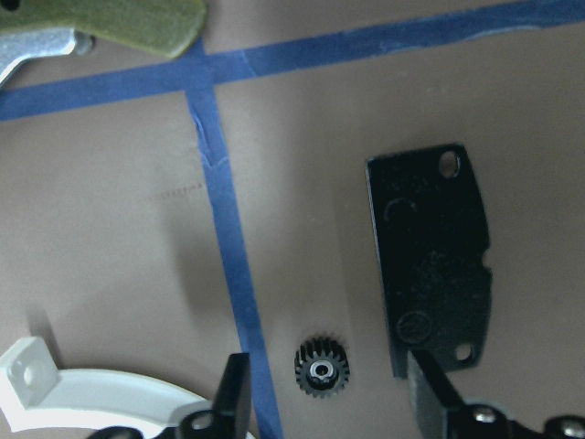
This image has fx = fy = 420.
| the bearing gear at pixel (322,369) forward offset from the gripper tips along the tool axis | 0.4 inches. |
